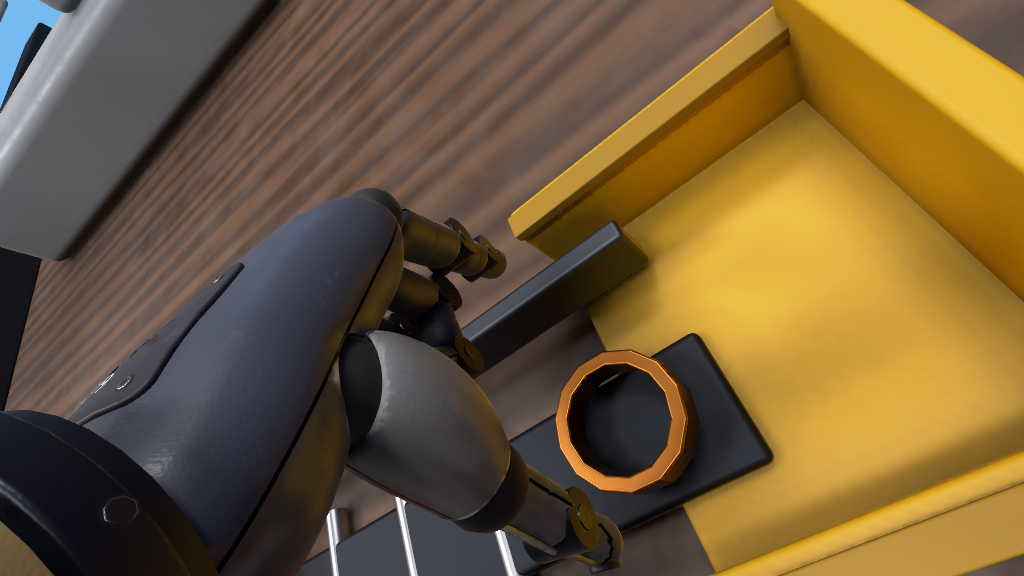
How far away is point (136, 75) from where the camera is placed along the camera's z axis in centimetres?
82.7

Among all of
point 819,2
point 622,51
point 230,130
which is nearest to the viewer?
point 819,2

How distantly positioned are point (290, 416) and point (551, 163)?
32.1cm

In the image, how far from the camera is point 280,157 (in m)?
0.640

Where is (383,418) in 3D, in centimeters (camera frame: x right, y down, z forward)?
(-2.4, 2.4, 9.5)

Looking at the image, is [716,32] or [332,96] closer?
[716,32]

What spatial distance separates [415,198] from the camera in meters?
0.455

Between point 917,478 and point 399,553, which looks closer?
point 917,478

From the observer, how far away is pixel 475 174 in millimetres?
418

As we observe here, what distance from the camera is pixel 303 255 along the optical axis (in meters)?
0.104

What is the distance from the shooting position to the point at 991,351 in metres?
0.199

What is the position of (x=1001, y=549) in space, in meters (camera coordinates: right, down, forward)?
(0.136, 0.073, 0.143)

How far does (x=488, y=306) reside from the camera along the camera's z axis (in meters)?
0.366

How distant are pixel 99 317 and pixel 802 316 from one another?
3.360 feet

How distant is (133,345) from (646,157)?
2.548 ft

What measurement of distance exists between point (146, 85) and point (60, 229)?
384mm

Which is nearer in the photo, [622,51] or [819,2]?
[819,2]

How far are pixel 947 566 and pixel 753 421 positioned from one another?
93 millimetres

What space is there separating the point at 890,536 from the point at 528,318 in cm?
18.1

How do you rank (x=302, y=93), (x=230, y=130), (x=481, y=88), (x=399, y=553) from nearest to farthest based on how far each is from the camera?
(x=399, y=553) < (x=481, y=88) < (x=302, y=93) < (x=230, y=130)

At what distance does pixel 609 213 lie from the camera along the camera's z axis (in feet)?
0.975

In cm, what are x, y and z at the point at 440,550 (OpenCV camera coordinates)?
(-4.3, 15.8, 30.8)

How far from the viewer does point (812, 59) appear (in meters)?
0.228
